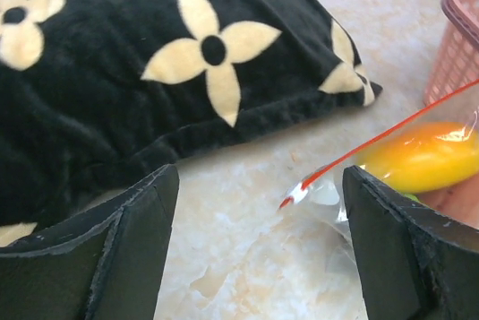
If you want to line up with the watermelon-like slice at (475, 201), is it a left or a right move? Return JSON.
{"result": "right"}
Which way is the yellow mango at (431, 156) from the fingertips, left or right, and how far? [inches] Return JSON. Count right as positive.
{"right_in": 6.1}
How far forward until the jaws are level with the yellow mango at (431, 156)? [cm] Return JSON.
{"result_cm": 10.6}
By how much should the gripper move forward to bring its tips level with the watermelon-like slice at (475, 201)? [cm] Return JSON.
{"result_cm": 7.7}
